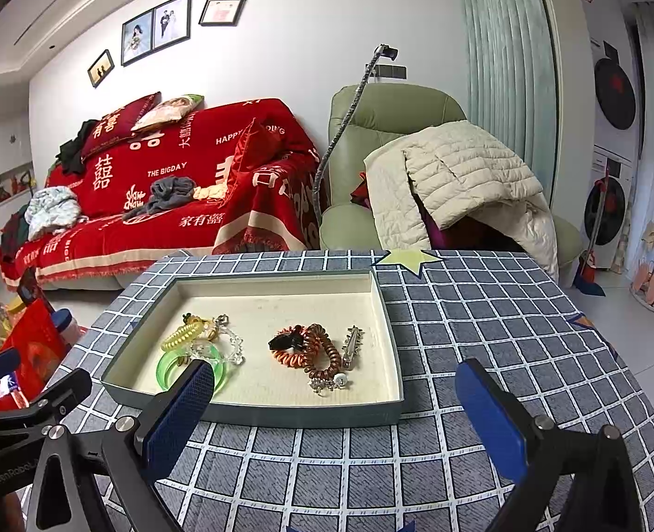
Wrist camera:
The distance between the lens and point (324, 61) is 148.6 cm.
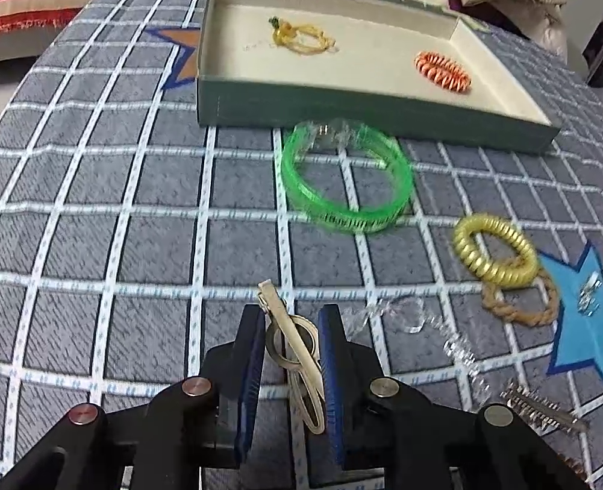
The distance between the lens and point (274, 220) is 18.5 cm.
